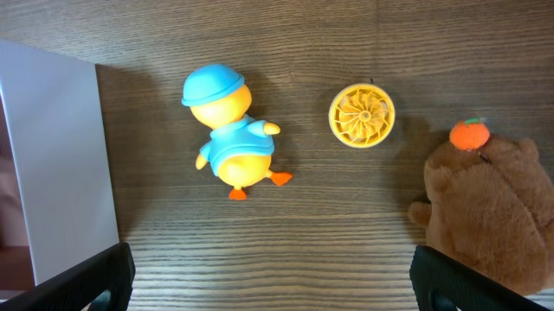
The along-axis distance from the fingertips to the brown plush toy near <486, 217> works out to 7.3 centimetres.
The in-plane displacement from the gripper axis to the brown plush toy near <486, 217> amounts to 13.4 centimetres right and 3.8 centimetres down.
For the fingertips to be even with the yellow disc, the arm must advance 14.0 centimetres.
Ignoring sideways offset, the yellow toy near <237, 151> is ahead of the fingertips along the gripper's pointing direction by 12.5 centimetres.
